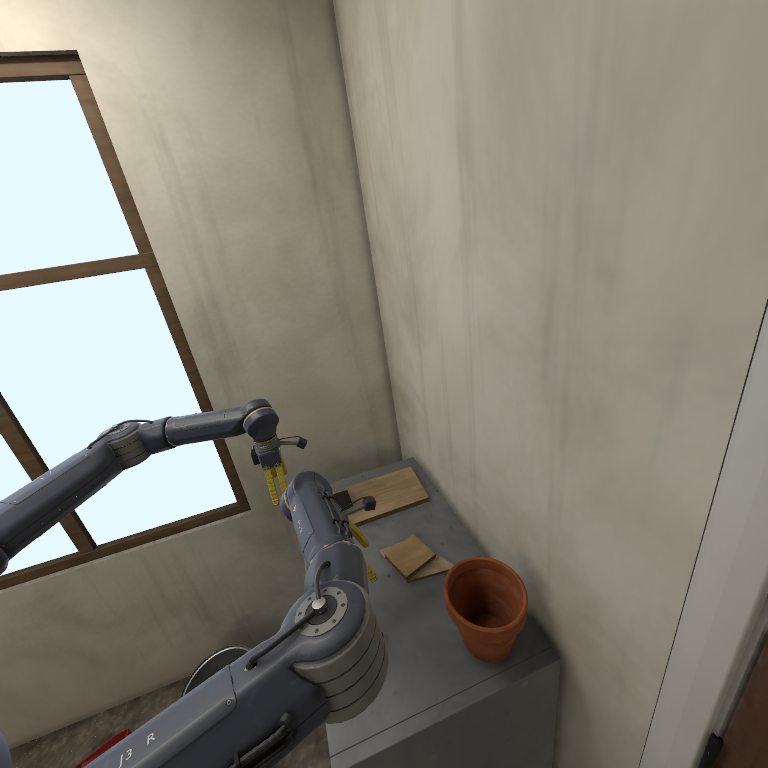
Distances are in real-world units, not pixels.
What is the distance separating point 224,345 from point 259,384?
17.6 centimetres

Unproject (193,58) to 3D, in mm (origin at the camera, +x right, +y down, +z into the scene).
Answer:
(-495, -845, 917)

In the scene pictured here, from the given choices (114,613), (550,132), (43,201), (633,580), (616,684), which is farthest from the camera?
(114,613)

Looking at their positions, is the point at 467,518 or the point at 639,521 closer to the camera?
the point at 639,521

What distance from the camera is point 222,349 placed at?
117.6 centimetres

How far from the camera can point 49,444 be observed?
115.4cm

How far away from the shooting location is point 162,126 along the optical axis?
0.943 metres

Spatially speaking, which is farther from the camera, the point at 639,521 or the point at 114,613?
the point at 114,613

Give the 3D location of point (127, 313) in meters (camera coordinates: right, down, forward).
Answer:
(-0.798, -0.219, 1.099)

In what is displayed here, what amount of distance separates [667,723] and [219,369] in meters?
1.281

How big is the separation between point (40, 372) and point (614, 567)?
4.987 feet

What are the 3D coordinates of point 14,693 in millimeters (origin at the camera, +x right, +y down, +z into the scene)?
(-1426, 1194, 1363)

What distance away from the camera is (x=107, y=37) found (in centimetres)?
85.8

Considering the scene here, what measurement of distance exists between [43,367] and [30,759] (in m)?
1.610

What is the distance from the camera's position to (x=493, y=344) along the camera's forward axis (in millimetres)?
634

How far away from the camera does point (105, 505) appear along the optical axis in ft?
4.180

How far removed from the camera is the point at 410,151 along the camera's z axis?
75.2 centimetres

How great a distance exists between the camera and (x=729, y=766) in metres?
0.413

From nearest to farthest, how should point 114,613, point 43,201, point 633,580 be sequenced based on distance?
point 633,580, point 43,201, point 114,613

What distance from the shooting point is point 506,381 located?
0.624 meters

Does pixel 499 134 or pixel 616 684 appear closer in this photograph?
pixel 499 134

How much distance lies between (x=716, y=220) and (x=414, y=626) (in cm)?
84.6

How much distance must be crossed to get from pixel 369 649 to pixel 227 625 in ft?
5.237
